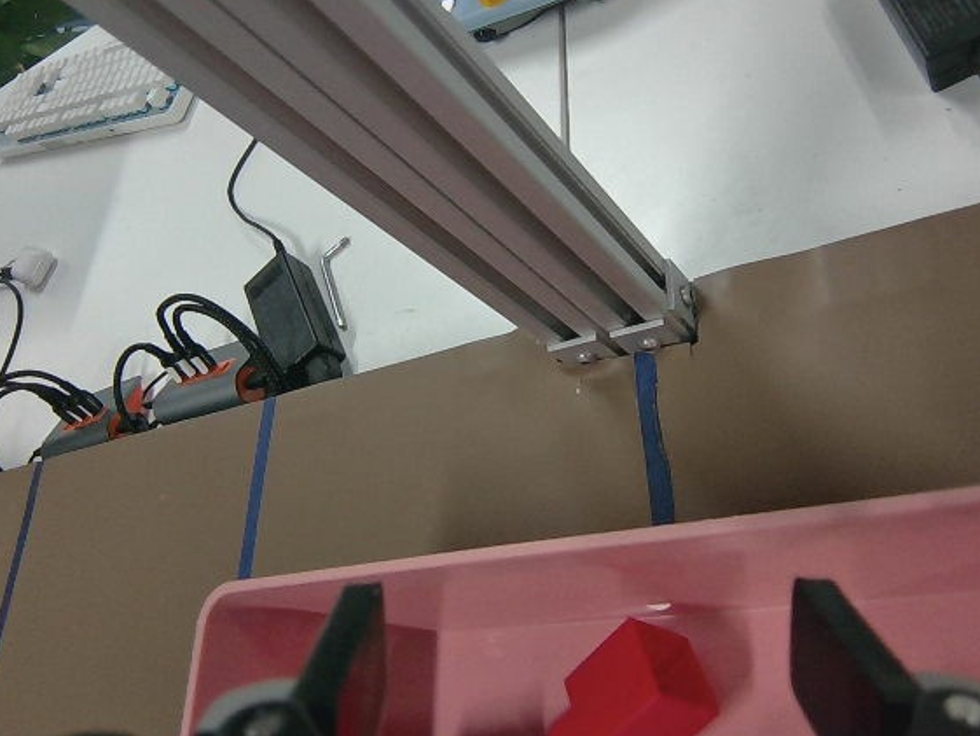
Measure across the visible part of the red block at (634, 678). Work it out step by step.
Physical span ≈ 5.2 cm
Endpoints: (566, 678), (710, 678)
Span in pixels = 710 − 566 = 144 px
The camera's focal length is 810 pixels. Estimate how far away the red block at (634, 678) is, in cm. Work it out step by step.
Distance = focal length × physical span / span in pixels = 810 × 5.2 / 144 = 29.2 cm
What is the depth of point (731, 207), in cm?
46.3
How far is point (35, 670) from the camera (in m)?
0.52
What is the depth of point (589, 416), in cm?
36.9
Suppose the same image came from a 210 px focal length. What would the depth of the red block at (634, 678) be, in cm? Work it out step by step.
Distance = focal length × physical span / span in pixels = 210 × 5.2 / 144 = 7.6 cm
